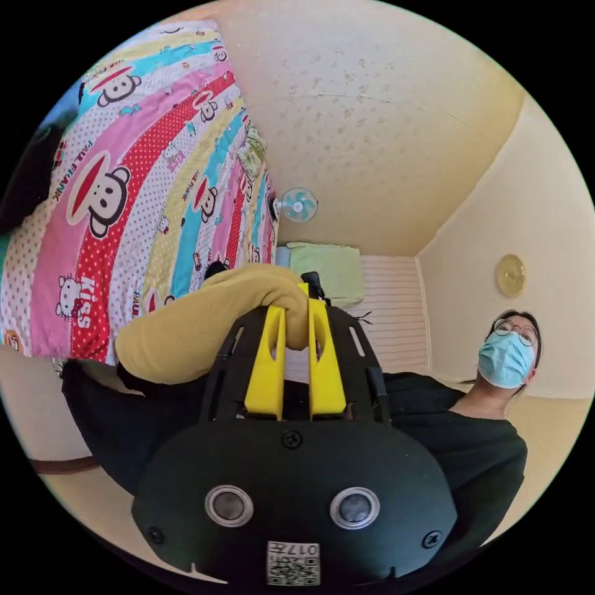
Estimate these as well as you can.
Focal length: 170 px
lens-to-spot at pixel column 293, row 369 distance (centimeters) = 276
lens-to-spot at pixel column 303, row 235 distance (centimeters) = 257
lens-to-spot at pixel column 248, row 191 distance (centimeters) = 110
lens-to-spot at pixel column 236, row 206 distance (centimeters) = 95
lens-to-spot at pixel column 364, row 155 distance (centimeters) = 122
